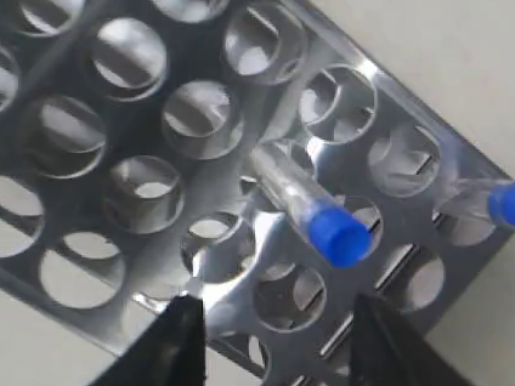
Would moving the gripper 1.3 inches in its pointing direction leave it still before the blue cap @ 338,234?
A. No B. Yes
A.
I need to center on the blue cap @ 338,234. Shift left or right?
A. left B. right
B.
